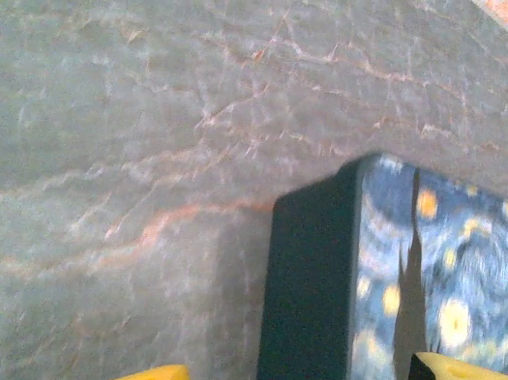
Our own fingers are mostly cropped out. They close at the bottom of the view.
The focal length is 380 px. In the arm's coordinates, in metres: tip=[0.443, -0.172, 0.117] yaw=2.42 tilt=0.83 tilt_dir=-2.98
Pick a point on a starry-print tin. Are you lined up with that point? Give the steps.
Starry-print tin: pixel (399, 260)
Where the gripper would land, going straight down: (177, 336)
Offset right in the image ~ 0.067 m
Offset up in the image ~ 0.032 m
Image right, in the arm's axes = (cos(yaw), sin(yaw)) = (cos(2.42), sin(2.42)) = (-0.751, 0.661)
Image up, in the arm's axes = (-sin(yaw), cos(yaw)) = (-0.661, -0.751)
Move = offset right * image right + offset up * image up = 0.067 * (-0.751, 0.661) + 0.032 * (-0.661, -0.751) = (-0.071, 0.020) m
New position = tip + move = (0.443, -0.172) + (-0.071, 0.020) = (0.372, -0.152) m
Distance to move = sqrt((-0.071)**2 + 0.020**2) = 0.074 m
Lined up (within 0.02 m)? 0.074 >= 0.02, so no
